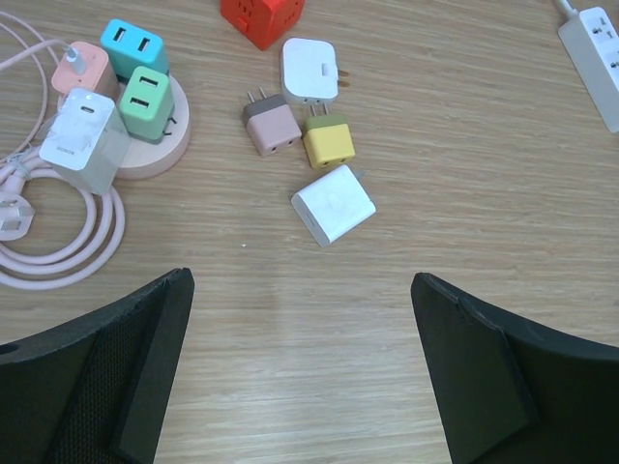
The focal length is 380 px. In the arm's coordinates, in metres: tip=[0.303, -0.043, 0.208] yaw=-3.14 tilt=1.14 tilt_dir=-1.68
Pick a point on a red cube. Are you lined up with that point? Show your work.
Red cube: at (263, 19)
Spot straight below the gripper: (251, 308)
Offset right in the image ≈ -0.005 m (measured parallel to the ground, though from here the point appears right of the landing spot)
Offset up in the image ≈ 0.257 m
Image right, in the arm's axes = (cos(yaw), sin(yaw)) = (cos(-3.14), sin(-3.14)) = (-1.000, -0.002)
Image up, in the arm's axes = (-sin(yaw), cos(yaw)) = (0.002, -1.000)
Move = offset right × image right + offset up × image up = -0.005 × (-1.000, -0.002) + 0.257 × (0.002, -1.000) = (0.006, -0.257) m
Target = tip + move = (0.303, -0.043) + (0.006, -0.257) = (0.309, -0.300) m
Length of the move = √(0.006² + (-0.257)²) = 0.257 m
Lined up (within 0.02 m)? 0.257 ≥ 0.02, so no
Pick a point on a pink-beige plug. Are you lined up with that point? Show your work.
Pink-beige plug: at (269, 121)
Spot straight below the gripper: (251, 308)
Offset right in the image ≈ 0.006 m
Offset up in the image ≈ 0.164 m
Image right, in the arm's axes = (cos(yaw), sin(yaw)) = (cos(-3.14), sin(-3.14)) = (-1.000, -0.002)
Image up, in the arm's axes = (-sin(yaw), cos(yaw)) = (0.002, -1.000)
Move = offset right × image right + offset up × image up = 0.006 × (-1.000, -0.002) + 0.164 × (0.002, -1.000) = (-0.006, -0.164) m
Target = tip + move = (0.303, -0.043) + (-0.006, -0.164) = (0.297, -0.207) m
Length of the move = √((-0.006)² + (-0.164)²) = 0.164 m
Lined up (within 0.02 m)? 0.164 ≥ 0.02, so no
